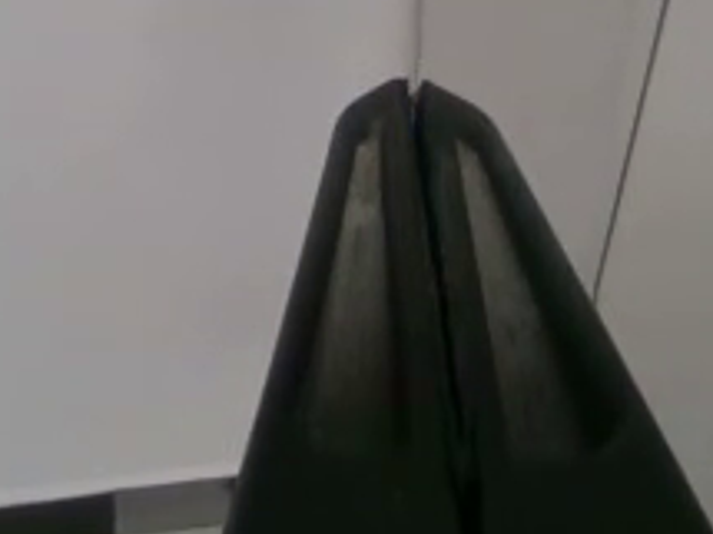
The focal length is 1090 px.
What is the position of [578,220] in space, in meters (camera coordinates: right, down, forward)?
(0.083, -0.018, 0.409)

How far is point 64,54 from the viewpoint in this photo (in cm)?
64.2

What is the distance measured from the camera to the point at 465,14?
0.543 meters

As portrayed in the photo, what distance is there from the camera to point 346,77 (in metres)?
0.690

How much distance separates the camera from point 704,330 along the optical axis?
1.454 feet

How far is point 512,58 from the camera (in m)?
0.471

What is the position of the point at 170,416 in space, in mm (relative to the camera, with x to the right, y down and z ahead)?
(-156, 123, 922)

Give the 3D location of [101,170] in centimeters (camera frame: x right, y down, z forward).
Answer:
(-16.9, -6.4, 71.2)

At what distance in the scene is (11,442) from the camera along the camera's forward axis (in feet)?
2.985

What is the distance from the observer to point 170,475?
98.2 cm

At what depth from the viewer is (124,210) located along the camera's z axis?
74.1 centimetres

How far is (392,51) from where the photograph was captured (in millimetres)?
681
